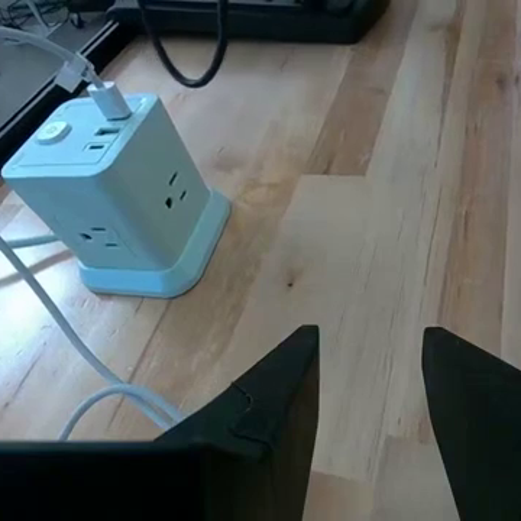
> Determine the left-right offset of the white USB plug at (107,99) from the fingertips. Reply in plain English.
Around 4.7 in left.
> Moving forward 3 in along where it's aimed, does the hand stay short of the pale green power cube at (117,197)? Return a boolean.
true
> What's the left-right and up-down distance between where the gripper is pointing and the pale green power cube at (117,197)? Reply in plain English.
Jog 4.4 in left and 0.4 in up.
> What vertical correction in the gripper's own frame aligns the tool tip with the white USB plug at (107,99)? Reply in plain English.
You'd move 2.1 in up.
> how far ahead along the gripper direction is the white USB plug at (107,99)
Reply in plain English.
It's 5.7 in.
